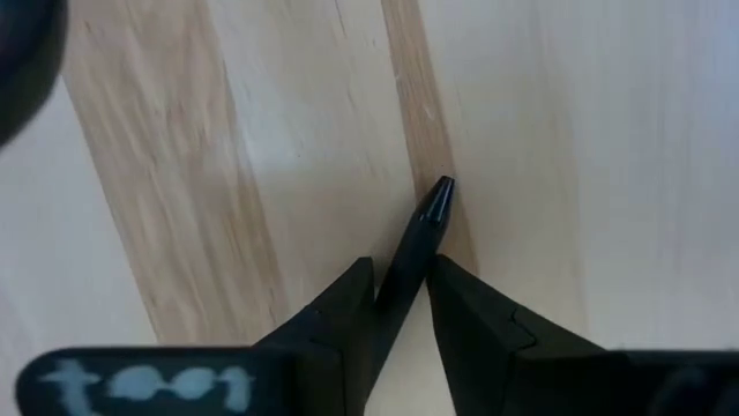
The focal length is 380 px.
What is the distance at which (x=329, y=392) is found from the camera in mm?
42

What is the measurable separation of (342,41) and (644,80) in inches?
2.58

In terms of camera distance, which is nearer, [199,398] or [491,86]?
[199,398]

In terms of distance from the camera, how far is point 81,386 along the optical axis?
0.035 meters

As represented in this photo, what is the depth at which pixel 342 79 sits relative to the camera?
0.271 feet

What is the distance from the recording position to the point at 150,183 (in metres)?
0.093

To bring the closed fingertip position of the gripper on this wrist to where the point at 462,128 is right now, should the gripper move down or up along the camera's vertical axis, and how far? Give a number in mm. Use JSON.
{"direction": "up", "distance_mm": 38}

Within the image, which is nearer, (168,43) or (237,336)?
(168,43)

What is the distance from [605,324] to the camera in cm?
9.9

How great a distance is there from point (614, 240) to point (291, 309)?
85mm

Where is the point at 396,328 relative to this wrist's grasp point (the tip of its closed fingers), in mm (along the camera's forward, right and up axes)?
(-9, -4, -12)

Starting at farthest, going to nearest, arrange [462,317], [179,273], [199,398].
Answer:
[179,273] → [462,317] → [199,398]

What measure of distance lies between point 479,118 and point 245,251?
66mm

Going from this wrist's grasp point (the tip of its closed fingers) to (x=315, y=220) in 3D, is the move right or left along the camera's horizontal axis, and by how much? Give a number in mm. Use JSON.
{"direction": "left", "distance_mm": 24}

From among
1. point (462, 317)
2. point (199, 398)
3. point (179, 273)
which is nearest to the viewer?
point (199, 398)

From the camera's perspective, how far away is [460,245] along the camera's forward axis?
94mm

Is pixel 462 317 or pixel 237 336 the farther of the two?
pixel 237 336

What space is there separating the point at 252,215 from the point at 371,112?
0.128 ft

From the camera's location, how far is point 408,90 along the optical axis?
3.25 inches

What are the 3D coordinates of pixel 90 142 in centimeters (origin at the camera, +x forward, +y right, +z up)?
(9.0, -6.8, 1.7)

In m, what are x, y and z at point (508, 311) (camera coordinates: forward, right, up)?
(0.072, 0.026, -0.019)

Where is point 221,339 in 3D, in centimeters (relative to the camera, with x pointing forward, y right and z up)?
(10.7, -4.3, -3.6)

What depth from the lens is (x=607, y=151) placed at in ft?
0.278

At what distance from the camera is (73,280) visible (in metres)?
0.103

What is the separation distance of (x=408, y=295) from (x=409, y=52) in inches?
2.28

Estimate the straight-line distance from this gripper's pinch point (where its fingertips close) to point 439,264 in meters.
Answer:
0.017

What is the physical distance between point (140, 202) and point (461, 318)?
0.083 meters
